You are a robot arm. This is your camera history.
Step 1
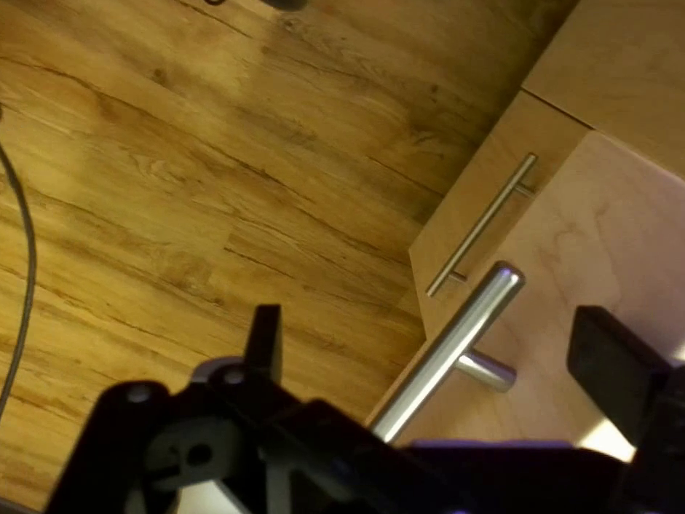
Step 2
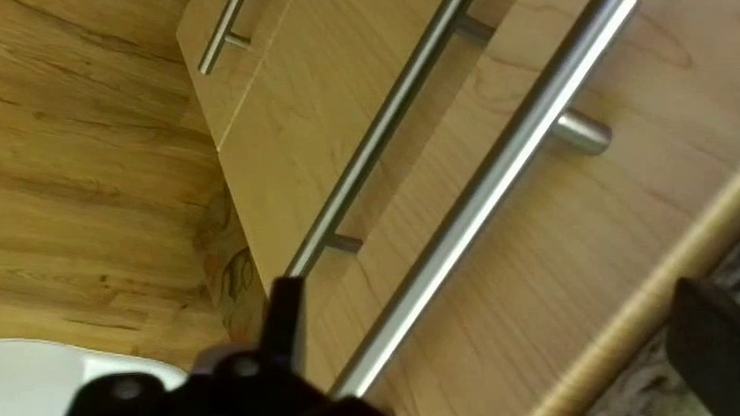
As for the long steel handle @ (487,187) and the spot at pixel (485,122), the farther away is the spot at pixel (485,122).
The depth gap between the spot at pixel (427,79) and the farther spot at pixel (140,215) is seventy centimetres.
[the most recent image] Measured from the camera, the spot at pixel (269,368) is eleven centimetres away.
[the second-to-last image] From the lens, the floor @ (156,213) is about one hundred centimetres away.
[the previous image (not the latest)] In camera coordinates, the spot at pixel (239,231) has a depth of one hundred one centimetres.
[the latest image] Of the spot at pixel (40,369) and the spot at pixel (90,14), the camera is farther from the spot at pixel (40,369).
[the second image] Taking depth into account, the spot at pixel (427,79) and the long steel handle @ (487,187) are thirteen centimetres apart.
